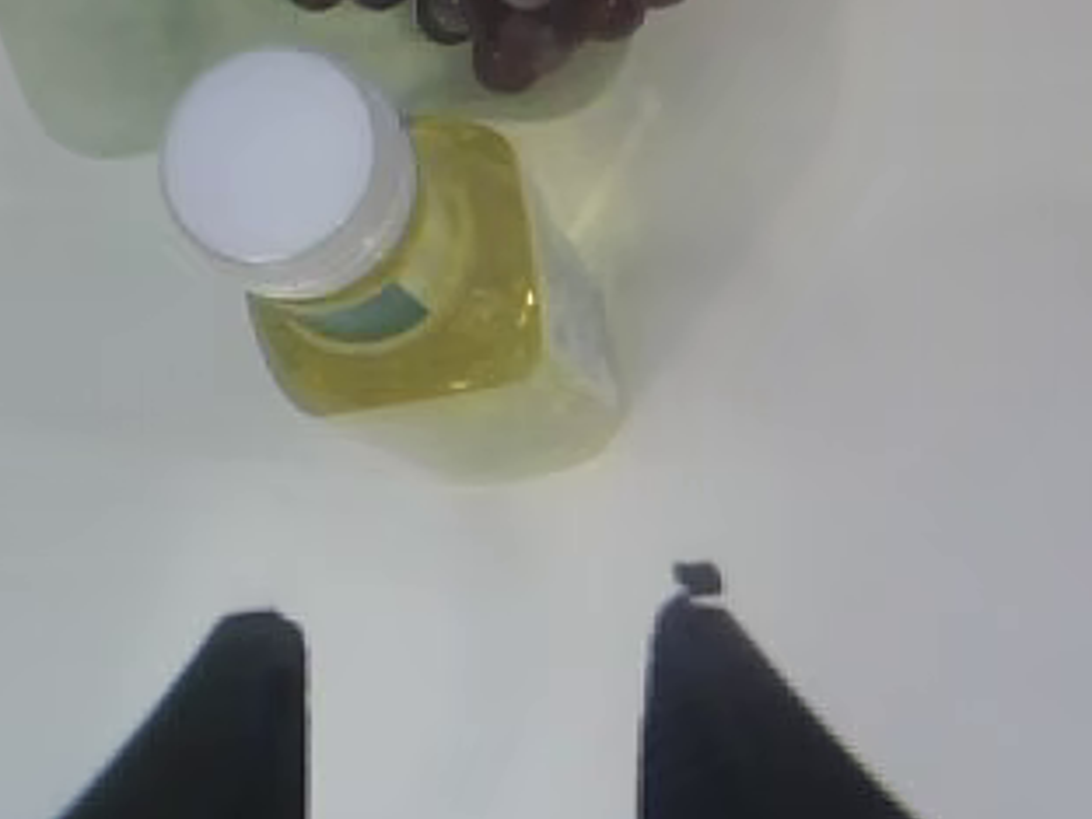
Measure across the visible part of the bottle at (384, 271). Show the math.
True size ≈ 6.3 cm
Edges: (264, 348), (528, 182)
Size in the image = √((528 - 264)² + (348 - 182)²) = 312 px
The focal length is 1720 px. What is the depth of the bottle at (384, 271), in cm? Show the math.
Depth = focal length · true size / size in the image = 1720 · 6.3 / 312 = 34.7 cm
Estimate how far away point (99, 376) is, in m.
0.506
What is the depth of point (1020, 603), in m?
0.428
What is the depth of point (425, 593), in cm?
46.6
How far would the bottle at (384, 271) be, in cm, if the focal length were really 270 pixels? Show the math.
Depth = focal length · true size / size in the image = 270 · 6.3 / 312 = 5.5 cm
